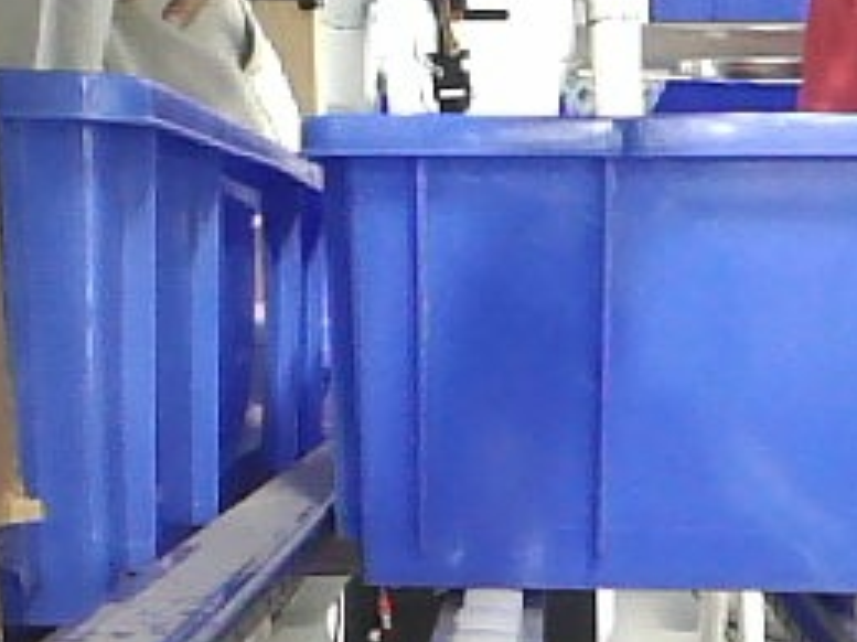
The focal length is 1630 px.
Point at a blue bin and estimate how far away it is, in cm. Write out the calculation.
Pixel: (795, 352)
Edges: (801, 590), (805, 117)
Apparent size = sqrt((805 - 801)^2 + (590 - 117)^2) = 473 px
Actual size ≈ 17.1 cm
Depth = focal length * actual size / apparent size = 1630 * 17.1 / 473 = 58.9 cm
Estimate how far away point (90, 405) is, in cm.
48.9
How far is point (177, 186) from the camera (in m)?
0.56
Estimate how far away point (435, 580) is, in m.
0.62
